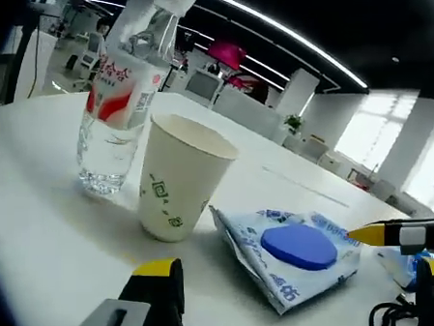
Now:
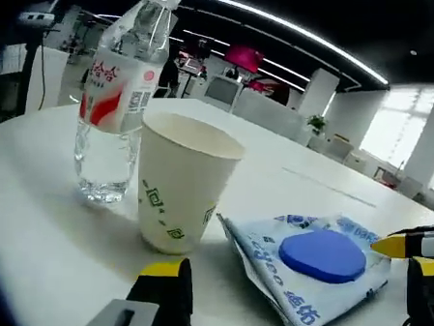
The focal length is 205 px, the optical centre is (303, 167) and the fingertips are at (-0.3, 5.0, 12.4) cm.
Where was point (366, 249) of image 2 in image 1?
[338, 242]
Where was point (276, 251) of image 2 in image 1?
[259, 240]
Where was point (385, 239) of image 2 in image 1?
[361, 229]
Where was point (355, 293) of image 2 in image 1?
[328, 278]
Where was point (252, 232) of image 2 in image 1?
[239, 223]
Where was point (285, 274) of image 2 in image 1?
[268, 260]
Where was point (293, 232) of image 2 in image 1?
[272, 225]
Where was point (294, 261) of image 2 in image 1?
[275, 249]
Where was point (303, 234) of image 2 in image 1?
[280, 227]
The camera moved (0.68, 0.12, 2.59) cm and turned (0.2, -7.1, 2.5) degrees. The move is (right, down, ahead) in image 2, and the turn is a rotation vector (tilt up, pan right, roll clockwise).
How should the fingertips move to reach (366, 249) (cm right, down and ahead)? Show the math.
Same point in image 1: (338, 242)
Lens distortion: too large to triangulate
Depth by eye ≈ 23.5 cm
Right of the camera ≈ 7.9 cm
Down from the camera ≈ 10.3 cm
From the fingertips = (right, down, depth) − fingertips = (7.9, 10.3, 23.5) − (-0.3, 5.0, 12.4) = (8.2, 5.3, 11.1) cm
Between the fingers? no
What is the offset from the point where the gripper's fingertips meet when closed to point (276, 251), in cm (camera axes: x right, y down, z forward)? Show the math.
Same point in image 1: (259, 240)
Lens distortion: too large to triangulate
Depth by eye ≈ 16.5 cm
Right of the camera ≈ -2.3 cm
Down from the camera ≈ 7.2 cm
From the fingertips = (right, down, depth) − fingertips = (-2.3, 7.2, 16.5) − (-0.3, 5.0, 12.4) = (-2.0, 2.2, 4.1) cm
Between the fingers? no
